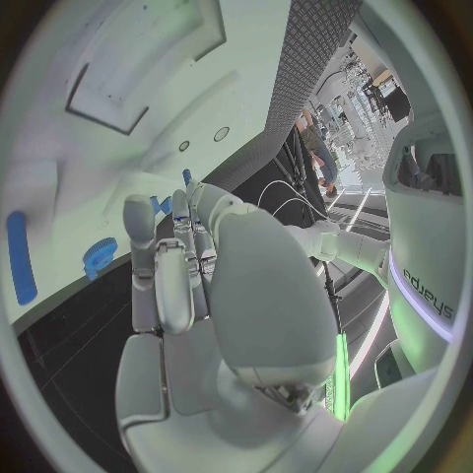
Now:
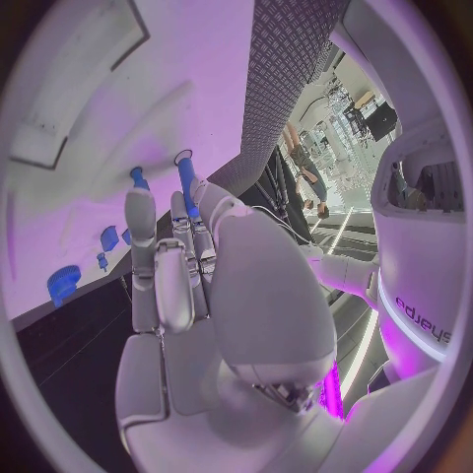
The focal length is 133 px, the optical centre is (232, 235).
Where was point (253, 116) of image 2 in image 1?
[278, 97]
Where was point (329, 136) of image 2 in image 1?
[347, 112]
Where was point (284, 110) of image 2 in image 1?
[305, 91]
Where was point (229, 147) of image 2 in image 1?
[256, 124]
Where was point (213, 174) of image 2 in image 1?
[240, 149]
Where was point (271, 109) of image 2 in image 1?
[294, 91]
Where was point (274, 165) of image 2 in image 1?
[292, 141]
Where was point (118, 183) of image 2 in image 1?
[168, 155]
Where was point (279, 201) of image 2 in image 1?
[297, 177]
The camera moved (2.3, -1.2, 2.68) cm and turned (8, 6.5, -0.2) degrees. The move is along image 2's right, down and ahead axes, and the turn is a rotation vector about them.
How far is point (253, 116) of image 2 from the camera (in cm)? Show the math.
Same point in image 1: (278, 97)
Lens distortion: too large to triangulate
Estimated depth ~ 15.3 cm
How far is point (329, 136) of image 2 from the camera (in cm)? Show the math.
Same point in image 1: (347, 112)
Lens distortion: too large to triangulate
Estimated depth ~ 214.9 cm
